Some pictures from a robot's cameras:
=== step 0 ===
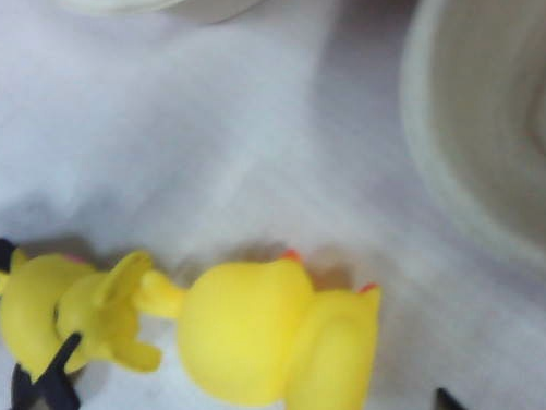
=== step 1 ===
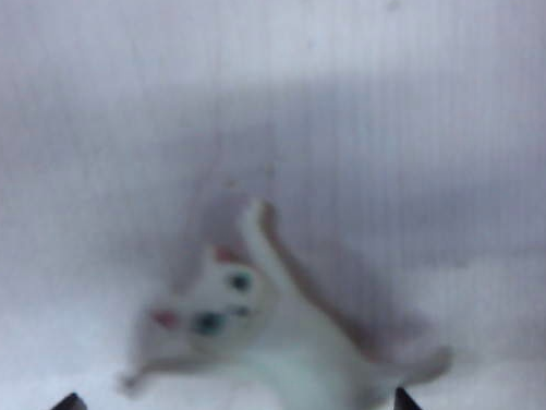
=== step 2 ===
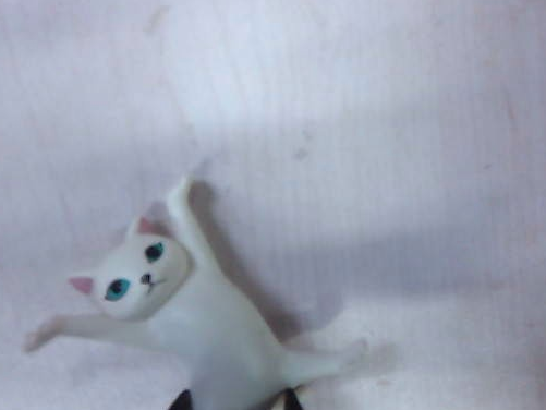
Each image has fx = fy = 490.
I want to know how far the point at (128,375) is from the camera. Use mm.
113 mm
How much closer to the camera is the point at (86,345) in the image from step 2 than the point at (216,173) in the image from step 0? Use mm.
44 mm
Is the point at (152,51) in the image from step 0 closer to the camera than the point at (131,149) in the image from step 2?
no
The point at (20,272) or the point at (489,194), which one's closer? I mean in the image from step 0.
the point at (489,194)
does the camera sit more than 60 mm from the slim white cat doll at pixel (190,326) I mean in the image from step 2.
yes
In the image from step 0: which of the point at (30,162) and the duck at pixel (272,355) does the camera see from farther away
the point at (30,162)
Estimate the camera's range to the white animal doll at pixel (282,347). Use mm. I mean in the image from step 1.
113 mm
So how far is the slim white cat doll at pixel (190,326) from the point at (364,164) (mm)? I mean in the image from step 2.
52 mm
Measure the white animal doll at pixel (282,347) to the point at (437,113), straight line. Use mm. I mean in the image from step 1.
61 mm
